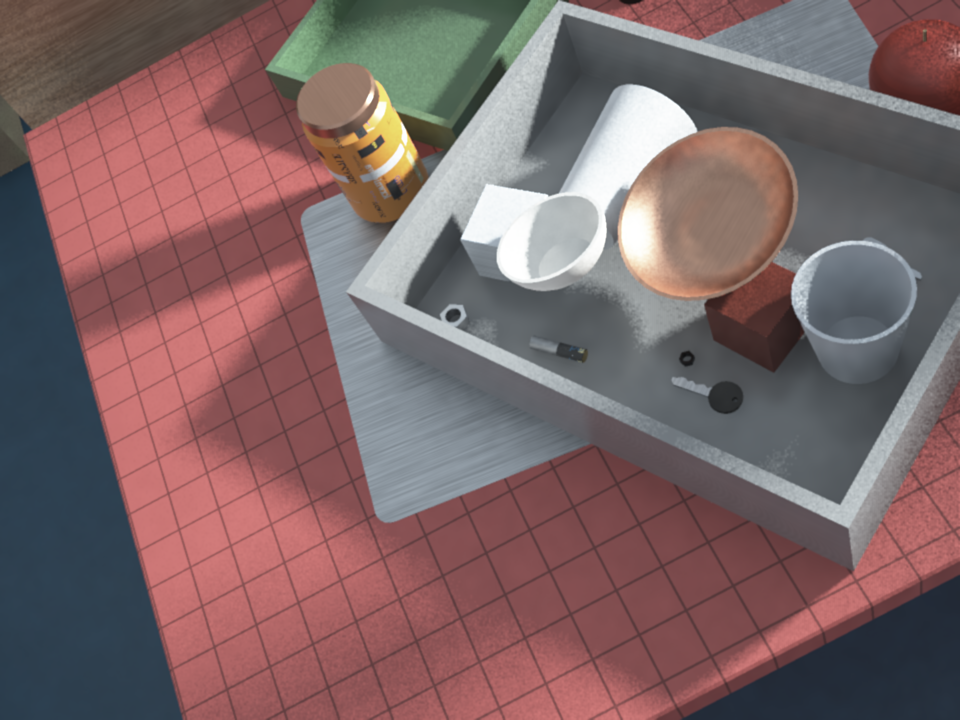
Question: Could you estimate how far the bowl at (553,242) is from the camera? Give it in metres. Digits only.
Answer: 0.943

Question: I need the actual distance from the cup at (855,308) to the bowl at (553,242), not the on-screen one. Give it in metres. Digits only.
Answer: 0.219

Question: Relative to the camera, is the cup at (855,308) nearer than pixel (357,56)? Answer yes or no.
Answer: yes

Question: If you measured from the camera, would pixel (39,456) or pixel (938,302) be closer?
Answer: pixel (938,302)

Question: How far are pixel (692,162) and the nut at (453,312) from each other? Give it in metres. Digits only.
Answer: 0.216

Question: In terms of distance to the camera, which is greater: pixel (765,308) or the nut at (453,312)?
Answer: nut at (453,312)

